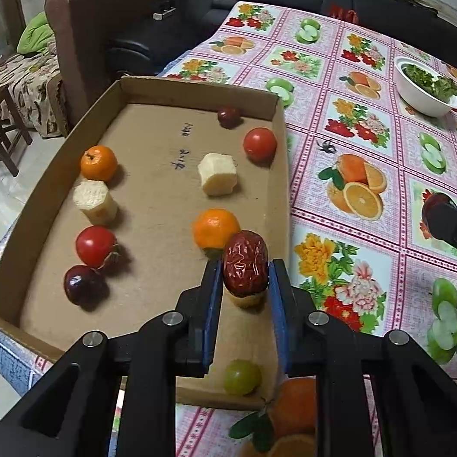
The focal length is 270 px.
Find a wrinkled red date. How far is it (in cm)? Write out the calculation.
Location: (246, 263)
Endpoints: (224, 265), (268, 262)
Size in the image = sqrt((268 - 224)^2 + (265 - 262)^2) = 44 px
True size ≈ 2.0 cm
Depth = focal length * true size / size in the image = 270 * 2.0 / 44 = 12.3 cm
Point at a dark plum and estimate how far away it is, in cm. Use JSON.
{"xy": [84, 284], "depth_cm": 15.2}
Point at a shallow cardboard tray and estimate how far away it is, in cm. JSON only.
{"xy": [41, 183], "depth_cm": 18.2}
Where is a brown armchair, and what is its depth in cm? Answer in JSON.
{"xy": [106, 15], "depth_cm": 93.8}
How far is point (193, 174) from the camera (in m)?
0.246
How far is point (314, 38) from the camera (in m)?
0.454
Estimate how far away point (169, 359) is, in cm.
6.3
